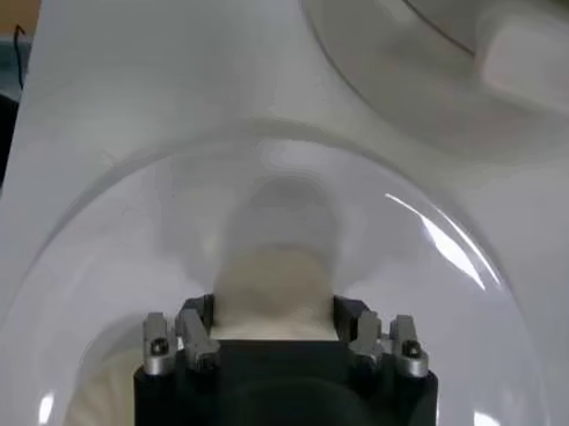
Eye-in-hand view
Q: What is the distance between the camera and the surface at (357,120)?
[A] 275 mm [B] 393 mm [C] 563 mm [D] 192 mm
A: A
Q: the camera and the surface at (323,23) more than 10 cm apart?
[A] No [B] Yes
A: B
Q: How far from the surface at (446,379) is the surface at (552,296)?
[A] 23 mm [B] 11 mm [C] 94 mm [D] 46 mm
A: C
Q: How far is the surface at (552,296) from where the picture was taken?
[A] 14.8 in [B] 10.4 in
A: B
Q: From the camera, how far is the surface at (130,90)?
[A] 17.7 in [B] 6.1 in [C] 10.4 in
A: C
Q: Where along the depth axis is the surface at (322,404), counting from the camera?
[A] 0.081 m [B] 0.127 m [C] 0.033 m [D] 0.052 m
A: B
